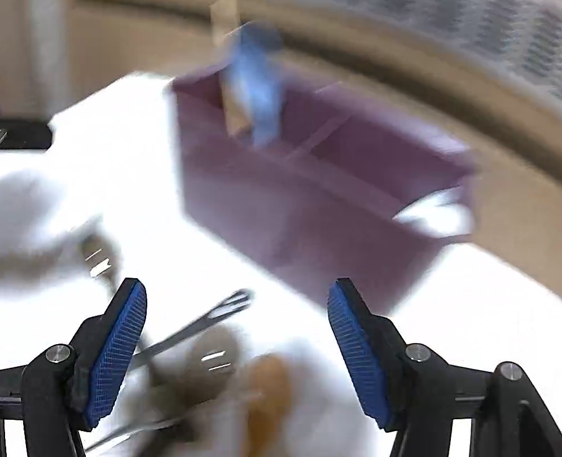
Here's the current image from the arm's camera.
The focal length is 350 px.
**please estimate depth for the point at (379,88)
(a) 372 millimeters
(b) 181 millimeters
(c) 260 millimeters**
(c)

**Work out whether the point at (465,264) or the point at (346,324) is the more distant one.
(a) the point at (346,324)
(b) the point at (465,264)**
(b)

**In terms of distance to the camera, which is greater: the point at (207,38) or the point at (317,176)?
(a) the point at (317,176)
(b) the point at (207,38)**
(b)

